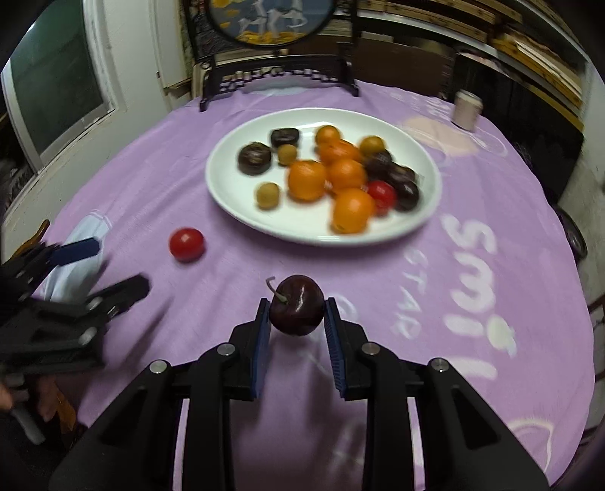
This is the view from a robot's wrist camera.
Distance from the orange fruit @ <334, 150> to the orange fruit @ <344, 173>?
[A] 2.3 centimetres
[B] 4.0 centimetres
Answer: B
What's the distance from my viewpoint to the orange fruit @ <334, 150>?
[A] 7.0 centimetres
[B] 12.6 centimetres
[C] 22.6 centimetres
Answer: C
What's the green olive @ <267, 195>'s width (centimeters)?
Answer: 2.2 centimetres
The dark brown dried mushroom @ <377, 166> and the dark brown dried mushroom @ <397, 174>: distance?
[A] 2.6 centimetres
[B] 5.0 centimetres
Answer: A
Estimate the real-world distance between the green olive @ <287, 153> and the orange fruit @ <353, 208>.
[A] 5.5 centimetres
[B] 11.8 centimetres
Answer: B
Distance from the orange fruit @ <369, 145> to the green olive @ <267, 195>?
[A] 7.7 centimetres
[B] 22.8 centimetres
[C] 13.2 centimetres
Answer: C
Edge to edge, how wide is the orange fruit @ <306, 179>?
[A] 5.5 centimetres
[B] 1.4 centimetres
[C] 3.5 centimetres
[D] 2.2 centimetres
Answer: C
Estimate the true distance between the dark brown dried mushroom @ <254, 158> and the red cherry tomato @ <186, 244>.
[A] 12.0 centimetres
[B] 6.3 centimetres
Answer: A
